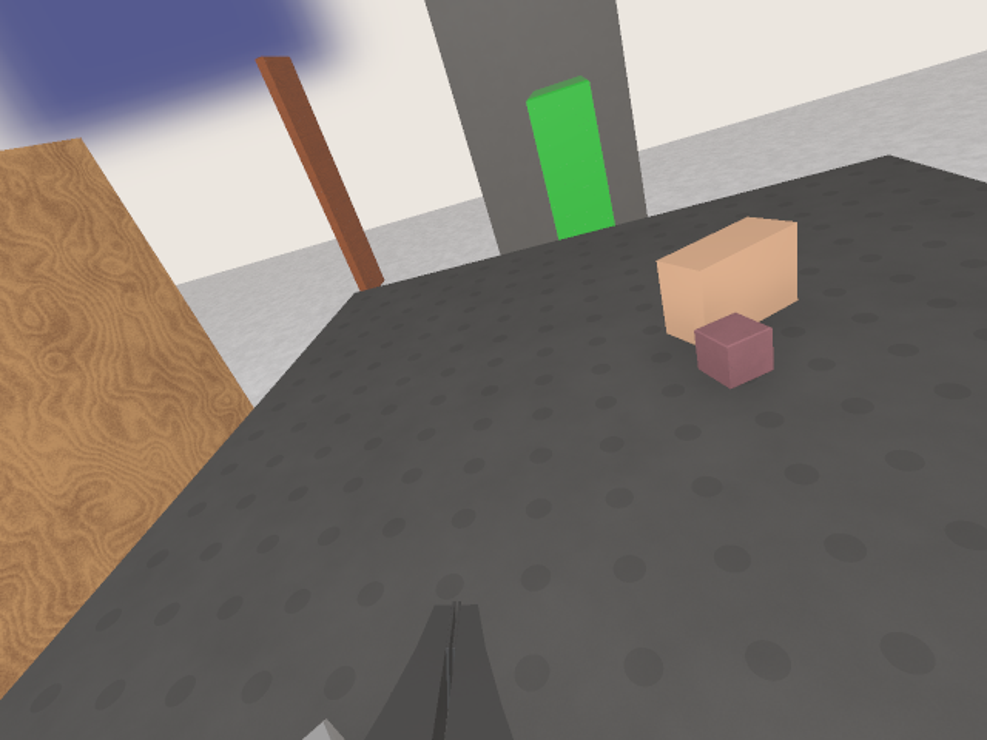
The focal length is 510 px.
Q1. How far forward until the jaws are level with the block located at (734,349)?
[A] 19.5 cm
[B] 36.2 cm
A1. [A]

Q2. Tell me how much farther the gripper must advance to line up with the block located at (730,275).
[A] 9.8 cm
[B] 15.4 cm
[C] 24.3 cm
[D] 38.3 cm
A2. [C]

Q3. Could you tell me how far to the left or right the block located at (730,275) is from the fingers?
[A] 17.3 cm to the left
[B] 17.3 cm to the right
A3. [B]

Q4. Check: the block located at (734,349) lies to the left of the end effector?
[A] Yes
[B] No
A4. [B]

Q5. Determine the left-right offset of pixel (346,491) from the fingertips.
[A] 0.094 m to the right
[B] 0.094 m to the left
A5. [B]

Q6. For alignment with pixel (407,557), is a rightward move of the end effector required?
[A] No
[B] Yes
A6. [A]

